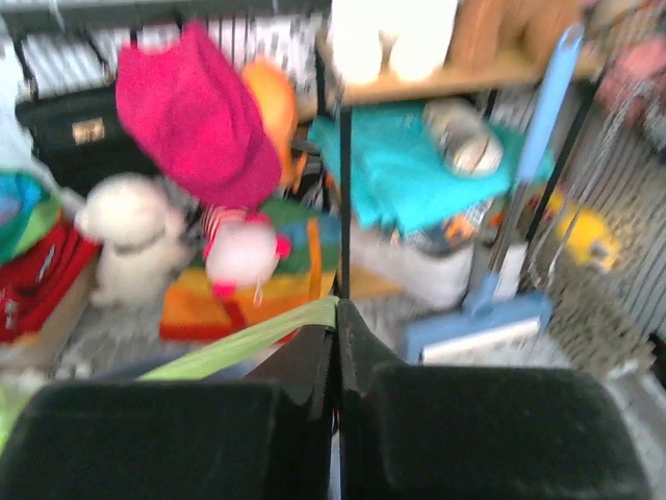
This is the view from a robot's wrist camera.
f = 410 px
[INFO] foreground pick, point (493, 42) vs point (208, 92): Point (493, 42)
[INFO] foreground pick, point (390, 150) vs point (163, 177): Point (390, 150)
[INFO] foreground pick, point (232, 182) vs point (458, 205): Point (458, 205)
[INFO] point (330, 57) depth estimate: 43.1 cm
